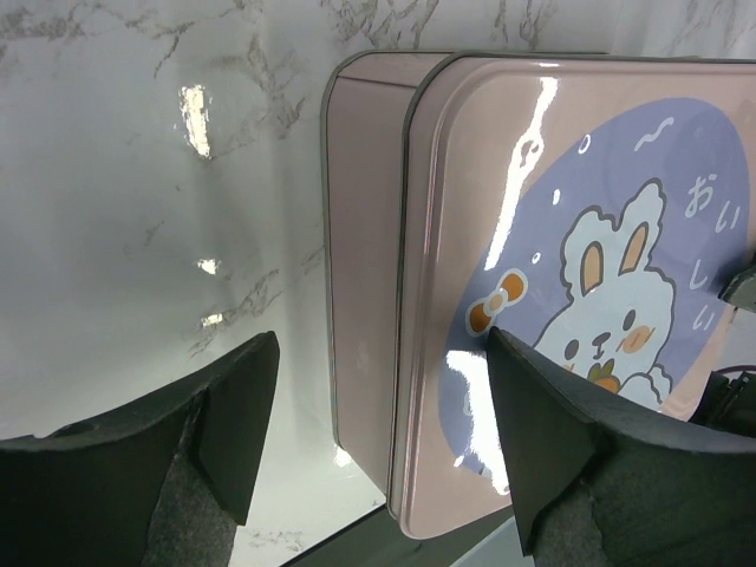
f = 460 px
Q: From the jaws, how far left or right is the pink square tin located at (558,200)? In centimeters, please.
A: 5.3 centimeters to the right
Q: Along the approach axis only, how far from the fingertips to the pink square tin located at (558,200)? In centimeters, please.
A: 2.5 centimeters
